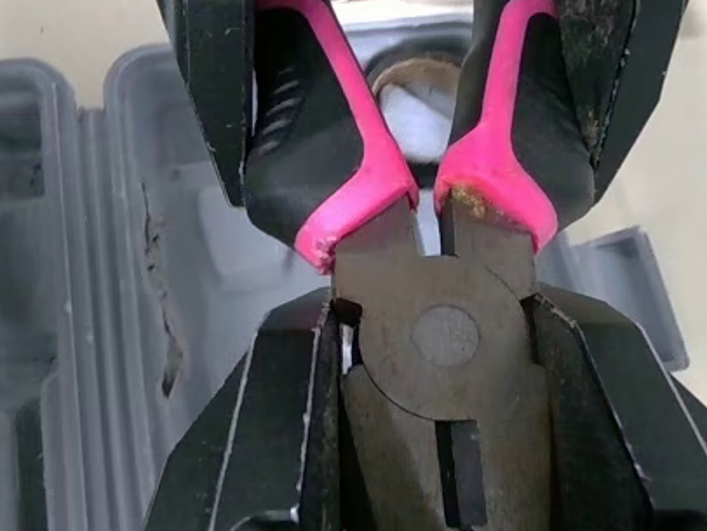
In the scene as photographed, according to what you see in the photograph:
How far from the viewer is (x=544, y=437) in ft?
0.257

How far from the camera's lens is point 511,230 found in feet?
0.292

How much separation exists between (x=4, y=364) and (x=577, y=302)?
0.501ft

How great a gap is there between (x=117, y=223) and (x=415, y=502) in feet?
0.435

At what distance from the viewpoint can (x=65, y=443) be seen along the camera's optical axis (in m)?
0.166

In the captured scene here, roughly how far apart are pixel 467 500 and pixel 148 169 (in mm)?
144

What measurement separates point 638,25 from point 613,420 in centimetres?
5.2

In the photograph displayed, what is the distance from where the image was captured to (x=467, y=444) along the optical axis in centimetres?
7.8

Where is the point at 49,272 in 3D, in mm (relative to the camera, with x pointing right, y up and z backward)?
(-82, -2, -186)

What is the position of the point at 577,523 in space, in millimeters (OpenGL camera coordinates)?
(23, -27, -71)

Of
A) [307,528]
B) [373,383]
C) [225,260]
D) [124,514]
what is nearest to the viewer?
[307,528]

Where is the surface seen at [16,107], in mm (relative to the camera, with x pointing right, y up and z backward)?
(-93, 44, -191)

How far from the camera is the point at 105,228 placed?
18.1 cm

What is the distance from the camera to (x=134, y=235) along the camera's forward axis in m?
0.183

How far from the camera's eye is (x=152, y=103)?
0.195 m

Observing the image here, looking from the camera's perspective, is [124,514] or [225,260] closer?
[124,514]

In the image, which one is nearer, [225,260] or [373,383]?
[373,383]

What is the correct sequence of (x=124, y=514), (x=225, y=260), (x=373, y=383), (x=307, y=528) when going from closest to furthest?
(x=307, y=528)
(x=373, y=383)
(x=124, y=514)
(x=225, y=260)

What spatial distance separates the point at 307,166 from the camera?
3.52 inches

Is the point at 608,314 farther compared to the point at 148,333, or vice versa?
the point at 148,333

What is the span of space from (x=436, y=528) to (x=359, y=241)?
1.39 inches

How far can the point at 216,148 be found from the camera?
89 mm
